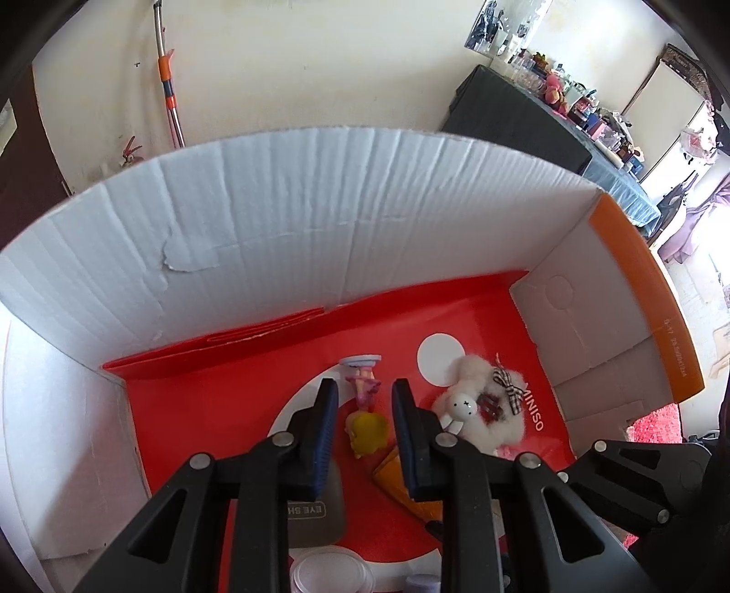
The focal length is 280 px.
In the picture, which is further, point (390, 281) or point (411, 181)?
point (390, 281)

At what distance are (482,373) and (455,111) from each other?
3.981ft

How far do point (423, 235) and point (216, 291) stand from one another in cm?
8.0

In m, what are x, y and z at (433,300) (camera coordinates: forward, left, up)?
(0.157, -0.039, 0.009)

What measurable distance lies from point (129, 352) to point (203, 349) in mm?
36

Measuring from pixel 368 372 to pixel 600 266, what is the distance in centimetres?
14.5

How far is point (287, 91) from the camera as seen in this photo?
2.370 ft

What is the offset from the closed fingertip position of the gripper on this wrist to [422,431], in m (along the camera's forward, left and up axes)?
(-0.053, -0.017, 0.000)

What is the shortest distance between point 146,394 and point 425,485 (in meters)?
0.14

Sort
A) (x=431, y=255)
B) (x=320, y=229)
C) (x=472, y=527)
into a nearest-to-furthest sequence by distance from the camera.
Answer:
1. (x=472, y=527)
2. (x=320, y=229)
3. (x=431, y=255)

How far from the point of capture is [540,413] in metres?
0.15

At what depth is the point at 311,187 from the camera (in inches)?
2.73

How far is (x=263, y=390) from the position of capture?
0.13 metres

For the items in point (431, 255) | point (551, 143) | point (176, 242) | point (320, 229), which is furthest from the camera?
point (551, 143)

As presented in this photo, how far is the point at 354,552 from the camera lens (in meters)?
0.10

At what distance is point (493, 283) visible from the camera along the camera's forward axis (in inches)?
6.50

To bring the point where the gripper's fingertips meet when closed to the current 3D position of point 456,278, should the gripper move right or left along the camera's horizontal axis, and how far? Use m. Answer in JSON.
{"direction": "right", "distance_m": 0.049}

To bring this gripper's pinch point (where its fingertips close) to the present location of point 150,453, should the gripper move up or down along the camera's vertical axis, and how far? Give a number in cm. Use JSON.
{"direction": "down", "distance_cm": 3.4}

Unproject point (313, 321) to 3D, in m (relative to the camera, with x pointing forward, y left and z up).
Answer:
(0.126, 0.024, -0.002)

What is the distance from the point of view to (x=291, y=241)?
3.31 inches

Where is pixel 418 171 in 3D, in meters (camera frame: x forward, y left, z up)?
(0.076, -0.016, 0.044)

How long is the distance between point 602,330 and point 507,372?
0.07m

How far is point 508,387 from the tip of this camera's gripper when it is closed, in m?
0.08

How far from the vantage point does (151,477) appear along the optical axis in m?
0.09

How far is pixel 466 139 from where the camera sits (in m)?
0.07

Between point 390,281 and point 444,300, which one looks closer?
point 390,281

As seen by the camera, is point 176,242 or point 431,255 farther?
point 431,255
